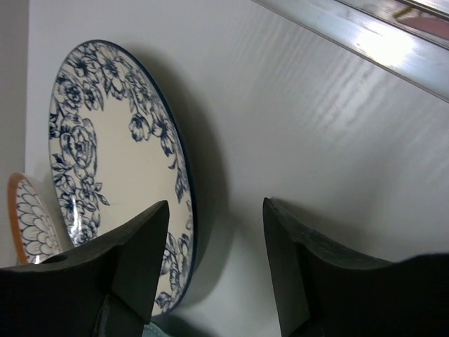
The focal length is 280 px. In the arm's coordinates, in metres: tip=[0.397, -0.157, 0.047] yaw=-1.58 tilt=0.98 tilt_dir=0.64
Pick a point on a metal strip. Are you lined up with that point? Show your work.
Metal strip: at (365, 42)
Where the gripper would land, going straight down: (240, 198)
Gap right in the picture ≈ 0.064 m
Gap up in the picture ≈ 0.076 m
Picture right, in the arm's axes = (cos(yaw), sin(yaw)) = (cos(-1.58), sin(-1.58)) = (-0.009, -1.000)
Picture up, in the arm's axes = (-sin(yaw), cos(yaw)) = (1.000, -0.009)
Move = gap right × picture right + gap up × picture up = 0.064 × (-0.009, -1.000) + 0.076 × (1.000, -0.009) = (0.075, -0.065) m
New position = tip + move = (0.397, -0.157) + (0.075, -0.065) = (0.472, -0.222) m
Distance to move = √(0.075² + (-0.065)²) = 0.099 m
Lined up (within 0.02 m)? 0.099 ≥ 0.02, so no
